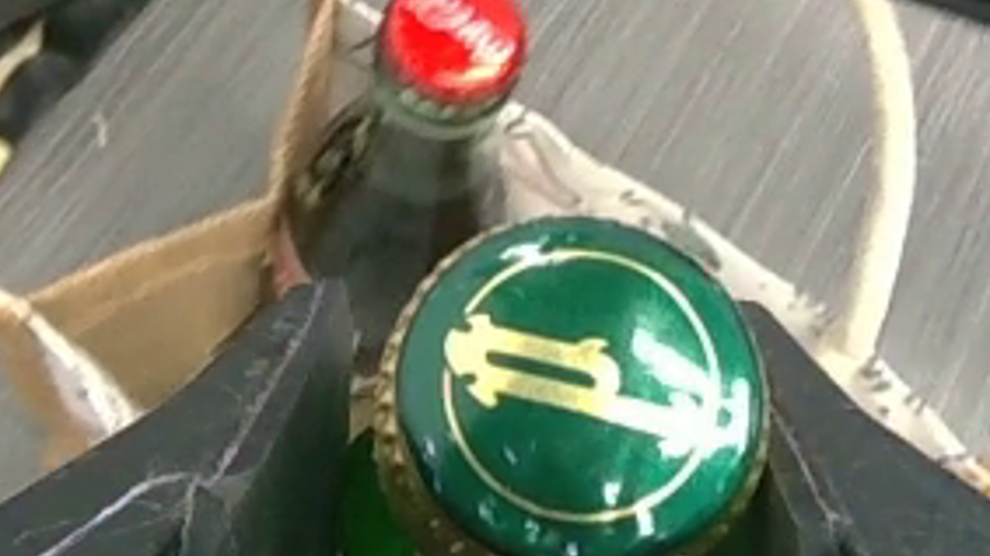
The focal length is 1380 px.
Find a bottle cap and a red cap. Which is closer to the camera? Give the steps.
Bottle cap: pixel (571, 372), depth ≈ 10.4 cm
Red cap: pixel (453, 29), depth ≈ 25.0 cm
Comparison: 10.4 < 25.0
Closer: bottle cap
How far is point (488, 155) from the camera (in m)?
0.291
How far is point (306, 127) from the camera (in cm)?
33.9
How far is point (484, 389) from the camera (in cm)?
10.4
